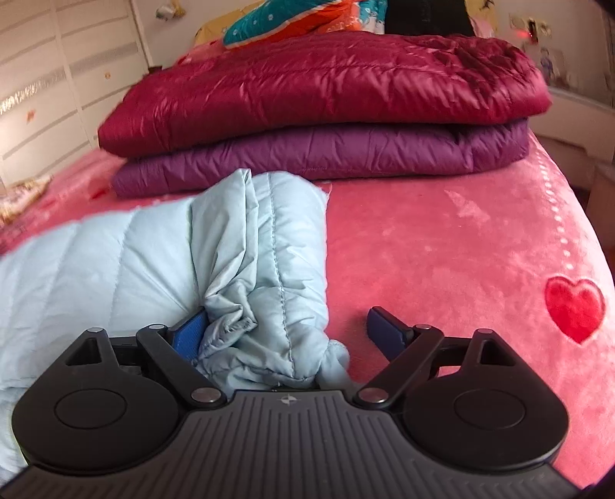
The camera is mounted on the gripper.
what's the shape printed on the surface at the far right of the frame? It's a red heart.
Looking at this photo, what's the depth of the surface at <381, 119>? Report lengths in mm. Digits only. 212
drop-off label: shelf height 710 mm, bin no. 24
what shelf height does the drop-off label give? The shelf height is 710 mm.
Which is further into the scene, the surface at <483, 75> or the gathered cuff @ <231, 326>? surface at <483, 75>
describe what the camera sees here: A black two-finger gripper is in front of a quilted fabric item on a red surface, with more puffy items stacked behind it and a room in the background.
I'd like the distance from the camera to the shiny maroon jacket @ <308, 92>. Report lengths in mm. Digits only. 198
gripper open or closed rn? open
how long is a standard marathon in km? about 42.2 km
